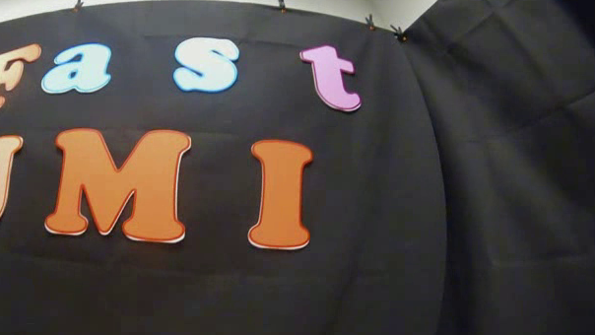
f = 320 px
<question>What is the distance between the camera and the spot at (238,302)? A rough figure will do.</question>
<answer>approximately 71 cm</answer>
<question>What is the distance between the camera and the spot at (70,62)? A rough figure will do.</question>
<answer>approximately 84 cm</answer>
<question>What is the distance between the camera and the spot at (430,289)? A rough figure will do.</question>
<answer>approximately 85 cm</answer>
<question>What is the distance between the camera and the spot at (354,100)? A rough figure will do.</question>
<answer>approximately 104 cm</answer>
<question>What is the distance between the camera and the spot at (240,298)? A rough figure will do.</question>
<answer>approximately 71 cm</answer>
<question>What is the distance between the camera and the spot at (158,292)? A rough figure will do.</question>
<answer>approximately 66 cm</answer>
<question>From the camera, how far is the spot at (24,39)? A rough figure will do.</question>
<answer>approximately 83 cm</answer>
